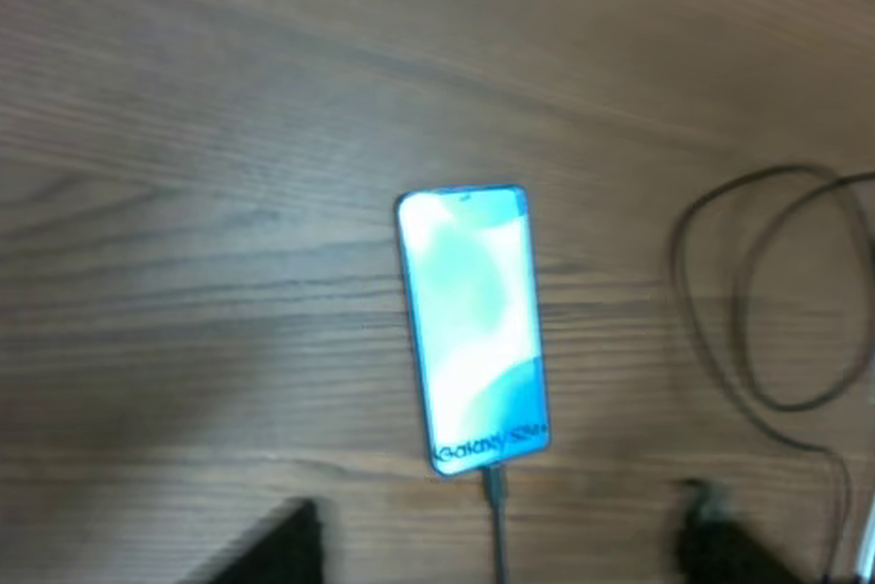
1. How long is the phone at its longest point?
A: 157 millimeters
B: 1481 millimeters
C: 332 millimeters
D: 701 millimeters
A
